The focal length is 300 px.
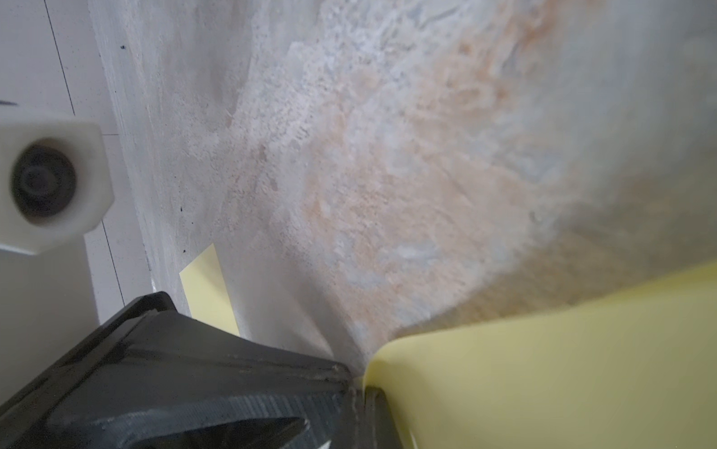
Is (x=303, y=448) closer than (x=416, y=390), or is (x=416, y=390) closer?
(x=416, y=390)

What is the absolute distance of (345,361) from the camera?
0.372 feet

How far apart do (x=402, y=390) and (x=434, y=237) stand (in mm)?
46

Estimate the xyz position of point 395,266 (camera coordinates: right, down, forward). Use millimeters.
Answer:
(10, 11, 84)

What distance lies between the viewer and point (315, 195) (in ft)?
0.350

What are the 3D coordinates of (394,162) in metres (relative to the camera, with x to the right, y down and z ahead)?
(0.009, -0.014, 0.077)

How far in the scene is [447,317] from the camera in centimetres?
7.4

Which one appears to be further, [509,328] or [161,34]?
[161,34]

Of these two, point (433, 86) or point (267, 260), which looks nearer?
point (433, 86)

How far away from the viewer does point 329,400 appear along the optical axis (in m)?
0.104

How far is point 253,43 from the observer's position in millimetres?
118

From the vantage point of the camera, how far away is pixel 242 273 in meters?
0.180

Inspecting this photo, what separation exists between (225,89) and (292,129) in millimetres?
61

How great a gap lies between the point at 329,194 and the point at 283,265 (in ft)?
0.166

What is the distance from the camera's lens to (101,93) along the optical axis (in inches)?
19.95

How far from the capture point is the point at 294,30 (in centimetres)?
9.8

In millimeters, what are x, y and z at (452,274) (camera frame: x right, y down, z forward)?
(22, 11, 71)

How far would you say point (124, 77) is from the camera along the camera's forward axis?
0.343 m

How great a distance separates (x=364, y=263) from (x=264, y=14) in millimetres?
89

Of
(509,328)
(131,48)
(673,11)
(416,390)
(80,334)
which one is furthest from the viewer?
(131,48)

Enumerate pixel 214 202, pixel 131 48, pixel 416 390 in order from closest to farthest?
pixel 416 390 → pixel 214 202 → pixel 131 48

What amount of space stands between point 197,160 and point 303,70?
0.137m
